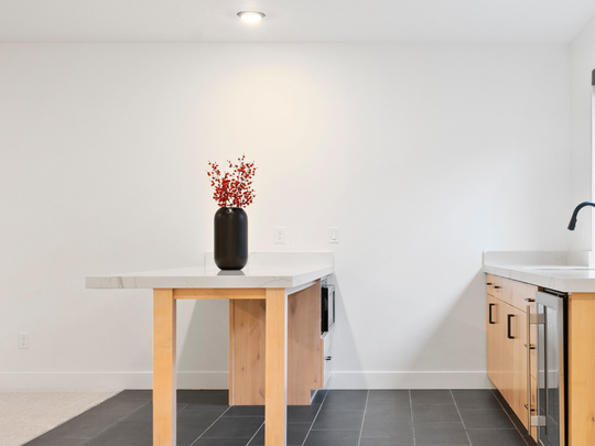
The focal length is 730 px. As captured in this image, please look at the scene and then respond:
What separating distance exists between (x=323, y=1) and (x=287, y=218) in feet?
4.93

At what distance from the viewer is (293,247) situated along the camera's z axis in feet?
16.2

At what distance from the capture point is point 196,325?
5.05 meters

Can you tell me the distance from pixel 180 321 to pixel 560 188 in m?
2.73

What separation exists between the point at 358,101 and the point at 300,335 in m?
1.64

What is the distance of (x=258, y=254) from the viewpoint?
4.95 m

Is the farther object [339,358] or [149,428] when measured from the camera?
[339,358]

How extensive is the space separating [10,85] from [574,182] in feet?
12.7

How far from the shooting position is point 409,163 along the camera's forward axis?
4.89 meters

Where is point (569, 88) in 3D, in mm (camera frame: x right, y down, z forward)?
(1834, -910, 4758)

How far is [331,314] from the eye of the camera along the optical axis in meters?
4.60

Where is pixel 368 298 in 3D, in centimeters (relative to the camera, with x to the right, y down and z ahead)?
(48, 51, 489)

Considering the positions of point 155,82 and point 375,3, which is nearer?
point 375,3

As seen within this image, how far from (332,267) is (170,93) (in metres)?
1.62

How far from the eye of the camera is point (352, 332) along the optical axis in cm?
490

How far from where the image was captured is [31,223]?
520 centimetres

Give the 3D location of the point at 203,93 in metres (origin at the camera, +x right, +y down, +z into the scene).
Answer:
(-0.63, -0.88, 5.07)

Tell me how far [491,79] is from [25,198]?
3.27 m

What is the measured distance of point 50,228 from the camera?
5.19 m

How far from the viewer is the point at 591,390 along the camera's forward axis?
8.01 feet

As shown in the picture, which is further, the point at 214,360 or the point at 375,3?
the point at 214,360
